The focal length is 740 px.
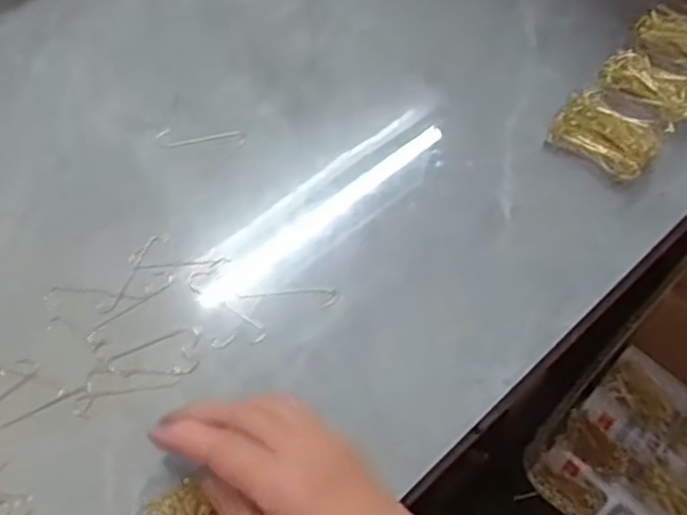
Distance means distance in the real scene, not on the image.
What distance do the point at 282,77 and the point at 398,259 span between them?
18.6cm

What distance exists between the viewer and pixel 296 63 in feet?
1.911

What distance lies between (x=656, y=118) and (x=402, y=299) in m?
0.255

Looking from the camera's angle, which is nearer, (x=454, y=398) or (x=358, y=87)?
(x=454, y=398)

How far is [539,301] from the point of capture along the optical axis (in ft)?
1.588

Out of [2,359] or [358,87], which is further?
[358,87]

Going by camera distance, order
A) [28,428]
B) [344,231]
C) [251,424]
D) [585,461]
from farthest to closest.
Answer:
[585,461]
[344,231]
[28,428]
[251,424]

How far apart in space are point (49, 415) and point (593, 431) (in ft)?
1.953

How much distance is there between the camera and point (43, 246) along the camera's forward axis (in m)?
0.470

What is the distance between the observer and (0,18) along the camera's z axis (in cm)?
58.7

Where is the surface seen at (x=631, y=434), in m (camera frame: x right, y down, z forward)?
(0.312, 0.193, 0.814)

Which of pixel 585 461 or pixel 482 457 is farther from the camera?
pixel 585 461

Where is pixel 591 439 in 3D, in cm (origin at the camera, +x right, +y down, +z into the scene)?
(26.3, 19.4, 79.5)

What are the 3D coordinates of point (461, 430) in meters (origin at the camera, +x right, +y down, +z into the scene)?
(0.068, 0.100, 0.426)

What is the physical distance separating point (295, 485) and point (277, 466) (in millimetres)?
13

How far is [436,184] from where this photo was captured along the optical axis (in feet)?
1.693

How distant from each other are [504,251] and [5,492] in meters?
0.338

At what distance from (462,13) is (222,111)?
0.230m

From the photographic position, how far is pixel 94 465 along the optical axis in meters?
0.394

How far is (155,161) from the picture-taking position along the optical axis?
1.683 feet

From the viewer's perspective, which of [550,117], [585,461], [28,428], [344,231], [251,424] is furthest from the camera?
[585,461]

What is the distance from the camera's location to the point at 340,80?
1.894 ft

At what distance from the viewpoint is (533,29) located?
61.6 cm
